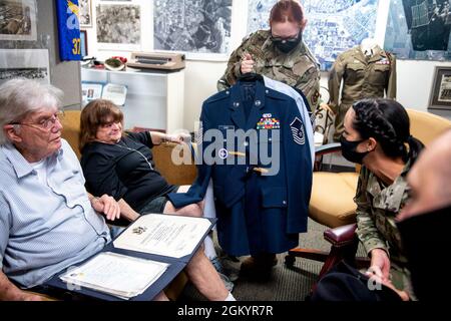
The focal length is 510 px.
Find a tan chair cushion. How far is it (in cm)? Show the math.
Pixel: (333, 198)
Opposite edges: (330, 227), (336, 173)
Size in the image = √((336 - 330)² + (227 - 173)²) = 54 px
Real size ≈ 24.4 cm
Distance = focal length × real size / size in the image = 510 × 24.4 / 54 = 230.4 cm
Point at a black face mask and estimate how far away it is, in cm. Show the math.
Pixel: (287, 43)
Opposite edges: (275, 45), (301, 39)
Size in the image = √((301 - 275)² + (45 - 39)²) = 27 px
Real size ≈ 13.0 cm
Distance = focal length × real size / size in the image = 510 × 13.0 / 27 = 245.6 cm
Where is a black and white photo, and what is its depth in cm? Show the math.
Pixel: (118, 24)
Opposite edges: (96, 18), (140, 30)
Size in the image = √((140 - 96)² + (30 - 18)²) = 46 px
Real size ≈ 36.5 cm
Distance = focal length × real size / size in the image = 510 × 36.5 / 46 = 404.7 cm
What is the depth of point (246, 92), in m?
2.135
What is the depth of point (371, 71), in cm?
333.0
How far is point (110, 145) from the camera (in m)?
2.155
